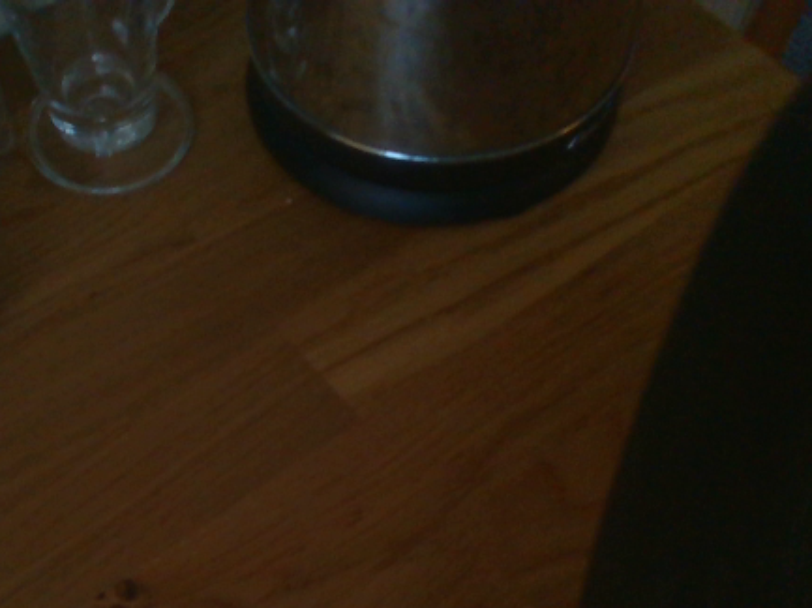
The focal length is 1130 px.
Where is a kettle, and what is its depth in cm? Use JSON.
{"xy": [436, 94], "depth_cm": 43.6}
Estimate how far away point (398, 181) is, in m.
0.454
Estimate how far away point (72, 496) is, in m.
0.409
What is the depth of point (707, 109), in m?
0.492
